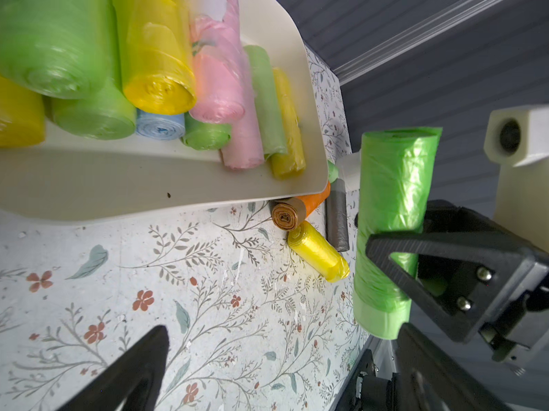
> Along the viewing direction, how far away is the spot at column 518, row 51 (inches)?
About 20.4 inches.
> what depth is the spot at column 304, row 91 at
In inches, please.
About 14.5 inches.
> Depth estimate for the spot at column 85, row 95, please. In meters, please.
About 0.143 meters.
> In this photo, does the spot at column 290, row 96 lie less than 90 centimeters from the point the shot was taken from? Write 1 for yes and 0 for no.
1
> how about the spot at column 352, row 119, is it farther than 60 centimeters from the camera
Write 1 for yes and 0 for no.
1
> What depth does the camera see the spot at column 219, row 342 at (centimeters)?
About 25.0 centimeters.
